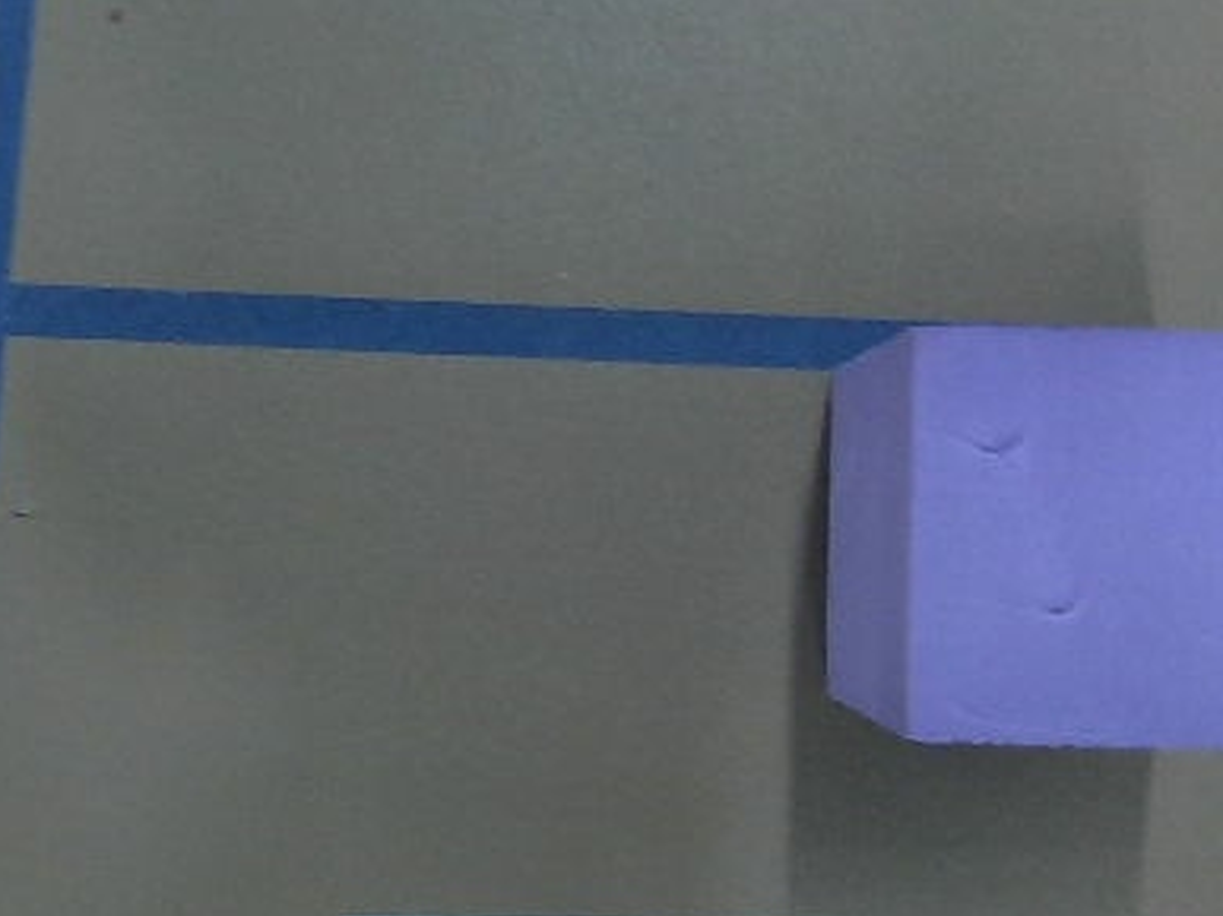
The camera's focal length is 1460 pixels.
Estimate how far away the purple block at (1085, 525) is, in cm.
20.9
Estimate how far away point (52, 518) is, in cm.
27.3
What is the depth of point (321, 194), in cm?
27.5
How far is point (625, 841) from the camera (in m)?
0.267
